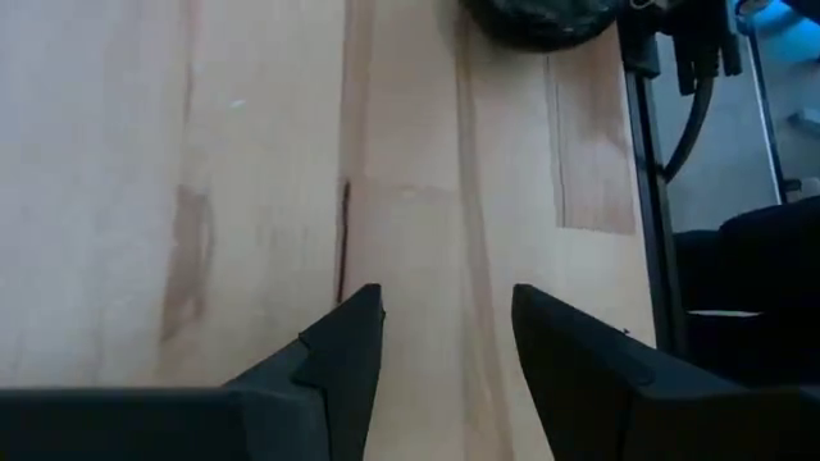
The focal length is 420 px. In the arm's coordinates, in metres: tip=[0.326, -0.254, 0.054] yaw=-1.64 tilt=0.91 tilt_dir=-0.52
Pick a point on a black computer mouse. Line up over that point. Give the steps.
Black computer mouse: pixel (559, 18)
Spot straight below the gripper: (397, 329)
Offset right in the image ≈ 0.037 m
Offset up in the image ≈ 0.110 m
Image right, in the arm's axes = (cos(yaw), sin(yaw)) = (cos(-1.64), sin(-1.64)) = (-0.069, -0.998)
Image up, in the arm's axes = (-sin(yaw), cos(yaw)) = (0.998, -0.069)
Move = offset right * image right + offset up * image up = 0.037 * (-0.069, -0.998) + 0.110 * (0.998, -0.069) = (0.107, -0.045) m
Goal = tip + move = (0.326, -0.254) + (0.107, -0.045) = (0.433, -0.299) m
Length of the move = sqrt(0.107^2 + (-0.045)^2) = 0.116 m
Lined up already (within 0.02 m)? 0.116 >= 0.02, so no
